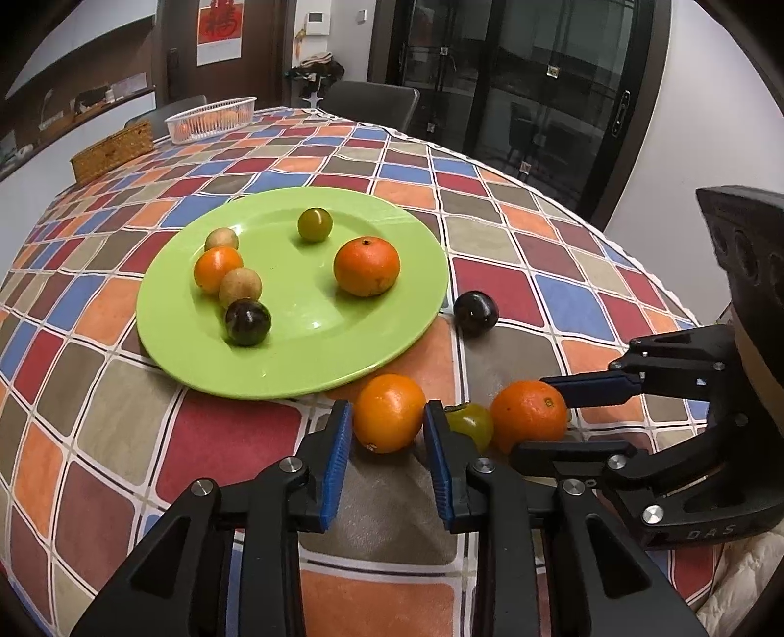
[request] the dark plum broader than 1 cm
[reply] yes
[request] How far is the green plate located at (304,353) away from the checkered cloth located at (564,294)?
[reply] My estimate is 21.8 cm.
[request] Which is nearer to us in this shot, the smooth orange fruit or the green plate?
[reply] Going with the smooth orange fruit.
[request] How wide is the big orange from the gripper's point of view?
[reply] Looks like 4.1 cm.
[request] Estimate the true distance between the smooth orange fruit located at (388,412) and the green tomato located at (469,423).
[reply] About 3.6 cm.
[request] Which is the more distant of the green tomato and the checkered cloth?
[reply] The checkered cloth lies farther out.
